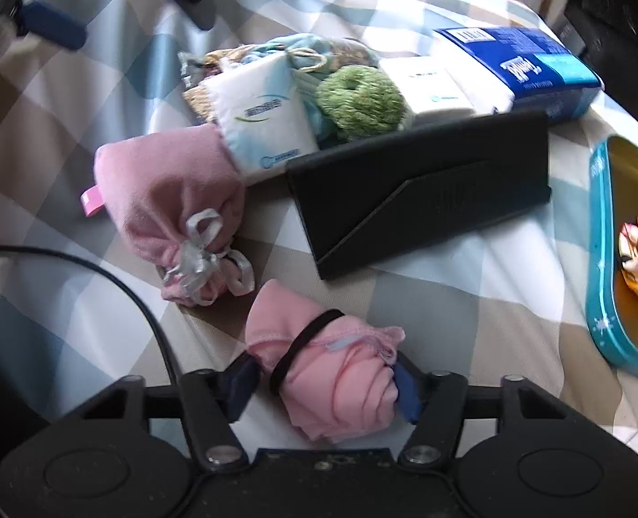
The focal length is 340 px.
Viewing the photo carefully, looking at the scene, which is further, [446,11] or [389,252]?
[446,11]

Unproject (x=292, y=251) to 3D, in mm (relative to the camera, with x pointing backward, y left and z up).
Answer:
(-199, 16, 4)

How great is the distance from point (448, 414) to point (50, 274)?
24.2 centimetres

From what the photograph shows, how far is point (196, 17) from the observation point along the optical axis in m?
0.237

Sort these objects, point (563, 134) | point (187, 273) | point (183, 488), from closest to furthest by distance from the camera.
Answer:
point (183, 488) → point (187, 273) → point (563, 134)

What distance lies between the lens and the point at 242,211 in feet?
0.690

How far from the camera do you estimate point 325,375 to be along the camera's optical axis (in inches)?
4.61

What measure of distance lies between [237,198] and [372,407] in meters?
0.131

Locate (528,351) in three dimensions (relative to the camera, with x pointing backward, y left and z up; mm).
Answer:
(-161, -119, -51)

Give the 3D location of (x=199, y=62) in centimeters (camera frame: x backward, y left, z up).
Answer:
(-22.0, 9.3, 15.3)

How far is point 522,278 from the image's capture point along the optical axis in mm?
181

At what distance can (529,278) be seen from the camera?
180mm

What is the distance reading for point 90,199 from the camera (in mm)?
160

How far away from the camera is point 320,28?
1.039ft

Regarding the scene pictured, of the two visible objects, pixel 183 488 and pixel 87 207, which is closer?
pixel 183 488

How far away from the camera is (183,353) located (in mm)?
167

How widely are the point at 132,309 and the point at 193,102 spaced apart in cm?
14.8

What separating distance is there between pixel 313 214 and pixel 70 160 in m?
0.175

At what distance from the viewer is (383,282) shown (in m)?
0.187

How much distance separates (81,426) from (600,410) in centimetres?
25.1

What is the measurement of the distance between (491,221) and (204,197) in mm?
165

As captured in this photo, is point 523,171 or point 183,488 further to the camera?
point 523,171

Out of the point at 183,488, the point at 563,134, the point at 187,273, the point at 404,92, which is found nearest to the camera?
the point at 183,488
